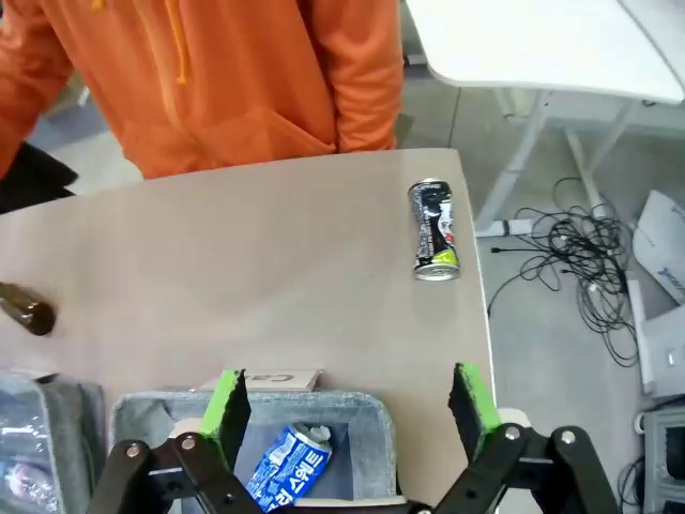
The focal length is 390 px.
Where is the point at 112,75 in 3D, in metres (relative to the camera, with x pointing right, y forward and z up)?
(-0.288, 0.383, 0.238)

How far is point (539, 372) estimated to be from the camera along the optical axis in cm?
119.2

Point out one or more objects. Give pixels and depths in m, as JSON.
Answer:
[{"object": "blue can", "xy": [287, 462], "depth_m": 0.340}, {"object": "dented silver-and-black can", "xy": [434, 230], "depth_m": 0.414}, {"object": "counter", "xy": [234, 278], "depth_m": 0.462}]

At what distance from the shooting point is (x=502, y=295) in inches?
51.44

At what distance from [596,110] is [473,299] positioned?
1743 mm

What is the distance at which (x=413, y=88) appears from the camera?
66.17 inches

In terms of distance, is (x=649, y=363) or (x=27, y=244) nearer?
(x=27, y=244)

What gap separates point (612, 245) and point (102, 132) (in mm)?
2721

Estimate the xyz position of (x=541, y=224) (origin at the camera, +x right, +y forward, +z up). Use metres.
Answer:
(0.789, 1.390, 0.161)

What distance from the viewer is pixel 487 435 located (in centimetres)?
10.3

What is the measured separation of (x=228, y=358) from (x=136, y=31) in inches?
15.34

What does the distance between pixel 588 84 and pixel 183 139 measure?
2.236 ft

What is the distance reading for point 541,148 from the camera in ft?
4.974

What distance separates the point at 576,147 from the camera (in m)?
1.497

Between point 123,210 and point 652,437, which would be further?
point 652,437

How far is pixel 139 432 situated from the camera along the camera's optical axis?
371 millimetres

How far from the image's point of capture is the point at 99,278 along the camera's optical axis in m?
0.482

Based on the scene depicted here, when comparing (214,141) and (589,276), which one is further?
(589,276)
